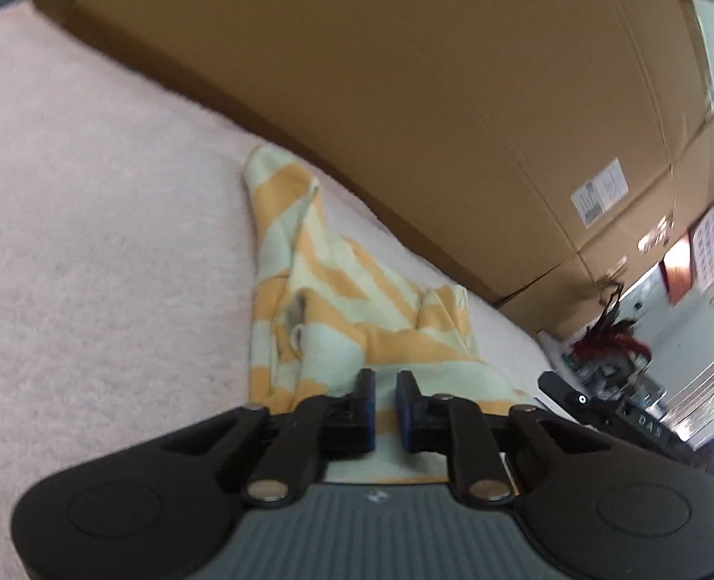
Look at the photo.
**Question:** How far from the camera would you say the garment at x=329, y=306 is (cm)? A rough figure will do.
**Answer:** 16

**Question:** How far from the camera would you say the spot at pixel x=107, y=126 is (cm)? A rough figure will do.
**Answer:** 17

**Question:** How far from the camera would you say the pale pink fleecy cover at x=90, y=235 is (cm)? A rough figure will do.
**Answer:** 13

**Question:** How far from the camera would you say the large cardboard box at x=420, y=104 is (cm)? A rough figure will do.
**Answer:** 31

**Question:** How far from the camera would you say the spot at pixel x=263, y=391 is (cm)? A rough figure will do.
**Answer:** 14

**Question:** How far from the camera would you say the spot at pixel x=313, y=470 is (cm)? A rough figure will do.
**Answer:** 7

